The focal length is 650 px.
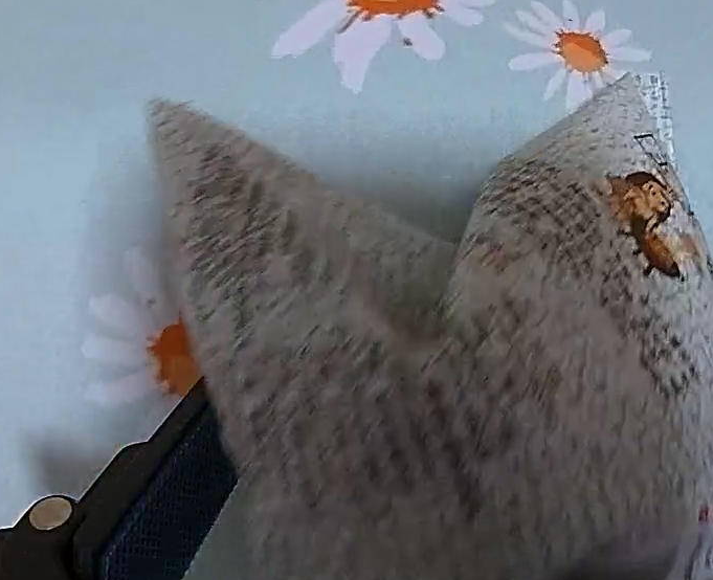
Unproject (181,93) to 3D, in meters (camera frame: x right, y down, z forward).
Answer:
(-0.041, -0.042, 0.136)

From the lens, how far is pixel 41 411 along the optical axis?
13.5 cm

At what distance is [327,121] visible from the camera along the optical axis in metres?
0.14

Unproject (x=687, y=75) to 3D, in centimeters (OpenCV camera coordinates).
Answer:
(8.3, -5.4, 14.2)

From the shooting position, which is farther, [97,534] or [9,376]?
[9,376]

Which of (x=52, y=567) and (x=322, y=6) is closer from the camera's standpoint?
(x=52, y=567)

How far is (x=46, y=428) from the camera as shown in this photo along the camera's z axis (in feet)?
0.44

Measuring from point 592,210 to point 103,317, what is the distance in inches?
4.07

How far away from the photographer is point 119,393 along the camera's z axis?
0.14 metres

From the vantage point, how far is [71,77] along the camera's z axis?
0.14 meters

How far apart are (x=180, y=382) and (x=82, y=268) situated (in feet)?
0.11

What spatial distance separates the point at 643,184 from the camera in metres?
0.09

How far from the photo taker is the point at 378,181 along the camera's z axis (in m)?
0.14

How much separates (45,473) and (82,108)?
0.08 metres

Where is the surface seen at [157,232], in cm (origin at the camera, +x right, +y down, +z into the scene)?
(-4.4, -1.1, 13.6)

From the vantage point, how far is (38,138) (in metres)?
0.14

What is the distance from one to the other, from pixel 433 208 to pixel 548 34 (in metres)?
0.05

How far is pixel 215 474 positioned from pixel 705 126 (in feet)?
0.45

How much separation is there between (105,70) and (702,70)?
149 millimetres

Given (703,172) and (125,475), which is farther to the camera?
(703,172)

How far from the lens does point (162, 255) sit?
0.14m
